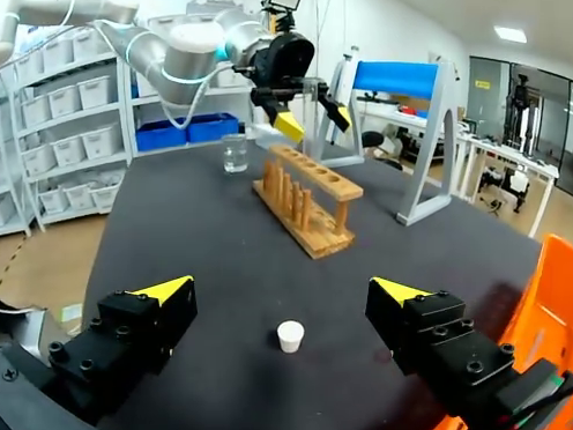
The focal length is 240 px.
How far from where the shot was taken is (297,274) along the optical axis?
28.2cm

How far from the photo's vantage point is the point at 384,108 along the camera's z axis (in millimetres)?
2153

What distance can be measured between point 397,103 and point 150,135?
236.5cm

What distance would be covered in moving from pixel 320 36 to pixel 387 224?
286.0 cm

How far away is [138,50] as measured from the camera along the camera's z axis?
1.245ft

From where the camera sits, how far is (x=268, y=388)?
0.527 ft

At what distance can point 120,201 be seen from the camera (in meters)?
0.432

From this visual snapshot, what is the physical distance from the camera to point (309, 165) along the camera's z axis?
0.368m

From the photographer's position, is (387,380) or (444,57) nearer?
(387,380)

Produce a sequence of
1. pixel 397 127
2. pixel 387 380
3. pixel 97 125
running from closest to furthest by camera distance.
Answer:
pixel 387 380, pixel 97 125, pixel 397 127

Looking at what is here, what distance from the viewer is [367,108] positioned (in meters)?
2.247

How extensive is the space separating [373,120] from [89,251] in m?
3.545

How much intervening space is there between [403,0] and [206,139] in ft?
12.230

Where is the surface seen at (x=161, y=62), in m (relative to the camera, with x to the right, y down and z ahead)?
(-0.256, -0.302, 0.375)

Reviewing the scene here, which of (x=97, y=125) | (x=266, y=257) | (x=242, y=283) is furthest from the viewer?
(x=97, y=125)

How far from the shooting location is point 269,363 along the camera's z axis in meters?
0.183

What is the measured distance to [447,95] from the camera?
0.942 feet

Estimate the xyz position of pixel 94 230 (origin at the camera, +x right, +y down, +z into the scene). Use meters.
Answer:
(-1.591, 0.168, 1.562)

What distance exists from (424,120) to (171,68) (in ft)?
6.925

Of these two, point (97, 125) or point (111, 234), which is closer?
point (111, 234)

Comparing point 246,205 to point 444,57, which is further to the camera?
point 444,57

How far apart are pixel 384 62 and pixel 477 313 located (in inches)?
17.74

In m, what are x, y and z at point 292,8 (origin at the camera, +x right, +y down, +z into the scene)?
(0.058, -1.645, 1.442)
